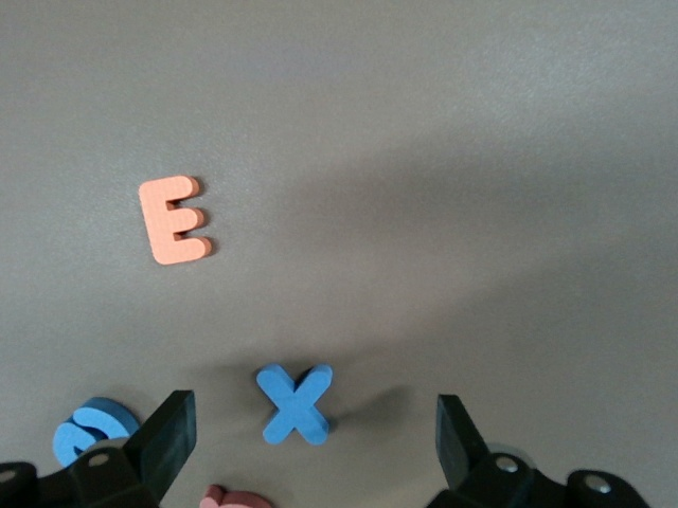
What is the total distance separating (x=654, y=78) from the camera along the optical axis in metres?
0.15

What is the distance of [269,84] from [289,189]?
0.04 metres

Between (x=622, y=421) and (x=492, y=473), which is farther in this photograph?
(x=622, y=421)

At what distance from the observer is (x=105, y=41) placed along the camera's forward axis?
15.0cm

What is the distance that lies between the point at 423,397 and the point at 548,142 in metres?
0.11

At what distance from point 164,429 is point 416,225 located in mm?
112

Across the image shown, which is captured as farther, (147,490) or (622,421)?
(622,421)

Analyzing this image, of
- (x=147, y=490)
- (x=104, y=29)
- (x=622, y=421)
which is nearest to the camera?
(x=147, y=490)

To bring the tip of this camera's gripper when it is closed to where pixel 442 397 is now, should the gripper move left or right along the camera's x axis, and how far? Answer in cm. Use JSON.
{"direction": "right", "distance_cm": 4.6}

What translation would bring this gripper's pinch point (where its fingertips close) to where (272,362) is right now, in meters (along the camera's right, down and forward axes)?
(-0.018, -0.020, 0.003)

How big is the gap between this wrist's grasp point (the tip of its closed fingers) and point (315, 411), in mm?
2

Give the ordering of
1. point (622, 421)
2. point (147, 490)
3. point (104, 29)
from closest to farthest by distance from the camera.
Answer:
point (147, 490) < point (104, 29) < point (622, 421)

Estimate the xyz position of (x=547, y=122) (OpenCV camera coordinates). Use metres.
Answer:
(0.077, -0.051, 0.154)

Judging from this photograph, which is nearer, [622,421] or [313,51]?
[313,51]

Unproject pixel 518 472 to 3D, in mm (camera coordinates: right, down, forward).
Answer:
(44, 53, 101)

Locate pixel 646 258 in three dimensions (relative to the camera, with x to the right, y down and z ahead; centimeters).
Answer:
(12.1, 0.0, 16.1)

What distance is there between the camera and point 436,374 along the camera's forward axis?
0.551ft

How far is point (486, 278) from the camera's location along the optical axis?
16.2 cm

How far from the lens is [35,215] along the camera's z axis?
0.16m

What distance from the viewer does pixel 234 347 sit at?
0.17 m

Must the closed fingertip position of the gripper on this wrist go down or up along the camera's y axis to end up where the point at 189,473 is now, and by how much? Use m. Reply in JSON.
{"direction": "down", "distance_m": 0.030}

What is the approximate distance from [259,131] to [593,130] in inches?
4.98

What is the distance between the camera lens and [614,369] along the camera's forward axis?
168 mm

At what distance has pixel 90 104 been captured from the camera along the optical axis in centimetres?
15.3

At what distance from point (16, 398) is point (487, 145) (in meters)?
0.22

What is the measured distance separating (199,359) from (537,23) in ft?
0.60

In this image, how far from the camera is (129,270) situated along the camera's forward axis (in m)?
0.16
